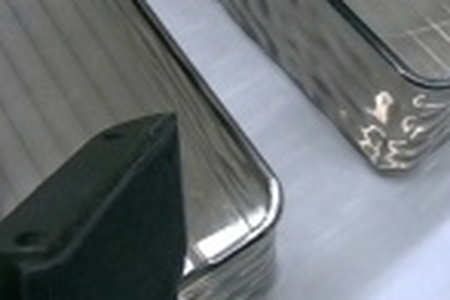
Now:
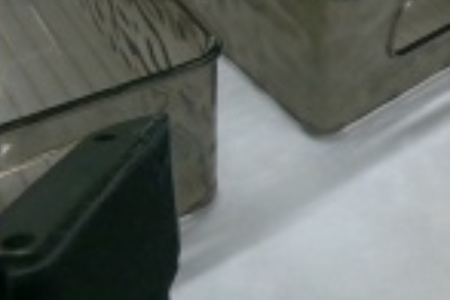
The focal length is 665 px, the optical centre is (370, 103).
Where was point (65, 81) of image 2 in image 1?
[83, 108]
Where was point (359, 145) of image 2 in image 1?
[437, 183]
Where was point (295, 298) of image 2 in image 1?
out of view
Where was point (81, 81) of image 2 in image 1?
[101, 105]
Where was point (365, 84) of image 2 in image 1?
[448, 123]
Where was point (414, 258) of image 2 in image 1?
out of view
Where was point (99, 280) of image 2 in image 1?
on the gripper
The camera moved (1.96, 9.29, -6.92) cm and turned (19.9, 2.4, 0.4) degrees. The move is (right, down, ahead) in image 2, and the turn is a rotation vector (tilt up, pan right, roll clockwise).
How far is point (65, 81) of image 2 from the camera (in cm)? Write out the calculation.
In image 1: (83, 108)
Lens distortion: small
With the camera's turn undone = (83, 108) rotated by (-19.9, -2.4, -0.4) degrees = (29, 354)
Shift in y = 354 - 81 = 273 px
Pixels from centre = 354 - 103 = 251 px
Depth = (focal length * move down - pixels from centre * move ahead) / shift = (665 * 9.29 - 251 * (-6.92)) / 273 = (6177.85 - (-1736.92)) / 273 = 7914.77 / 273 = 29.0 cm
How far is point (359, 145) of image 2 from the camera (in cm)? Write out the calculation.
In image 1: (437, 183)
Lens distortion: small
With the camera's turn undone = (437, 183) rotated by (-19.9, -2.4, -0.4) degrees = (416, 437)
Shift in y = 437 - 145 = 292 px
Pixels from centre = 437 - 103 = 334 px
Depth = (focal length * move down - pixels from centre * move ahead) / shift = (665 * 9.29 - 334 * (-6.92)) / 292 = (6177.85 - (-2311.28)) / 292 = 8489.13 / 292 = 29.1 cm
